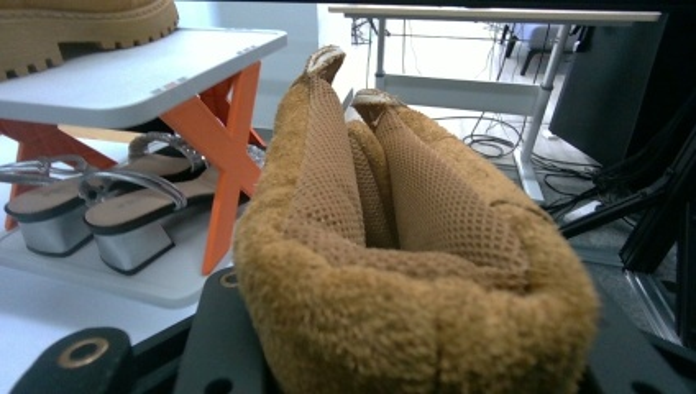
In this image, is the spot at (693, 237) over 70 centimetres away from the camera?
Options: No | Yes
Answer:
Yes
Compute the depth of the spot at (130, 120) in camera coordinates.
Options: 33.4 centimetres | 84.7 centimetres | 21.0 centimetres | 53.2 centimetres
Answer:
21.0 centimetres
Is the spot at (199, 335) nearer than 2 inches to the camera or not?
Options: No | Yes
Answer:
No
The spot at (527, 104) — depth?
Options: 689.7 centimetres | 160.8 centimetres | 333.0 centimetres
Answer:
160.8 centimetres
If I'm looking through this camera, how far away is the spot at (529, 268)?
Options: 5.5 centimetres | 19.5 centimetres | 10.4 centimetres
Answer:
5.5 centimetres
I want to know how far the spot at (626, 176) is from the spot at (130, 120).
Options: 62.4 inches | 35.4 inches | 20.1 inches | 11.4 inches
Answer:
62.4 inches
